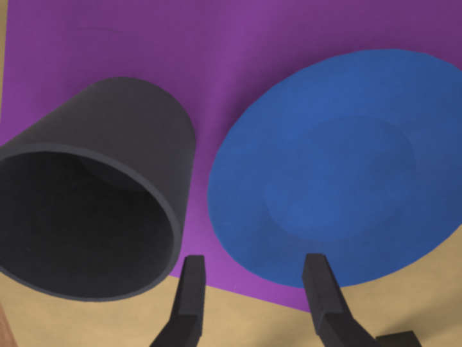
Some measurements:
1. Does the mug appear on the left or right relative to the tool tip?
left
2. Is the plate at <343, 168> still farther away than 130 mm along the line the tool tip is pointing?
No.
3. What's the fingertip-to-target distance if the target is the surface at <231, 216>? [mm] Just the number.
87
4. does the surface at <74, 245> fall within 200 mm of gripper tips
Yes.
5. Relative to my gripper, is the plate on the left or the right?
right
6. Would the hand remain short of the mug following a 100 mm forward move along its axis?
No.
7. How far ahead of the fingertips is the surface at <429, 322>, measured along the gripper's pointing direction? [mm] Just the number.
96
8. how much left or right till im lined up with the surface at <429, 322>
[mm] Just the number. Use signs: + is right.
216
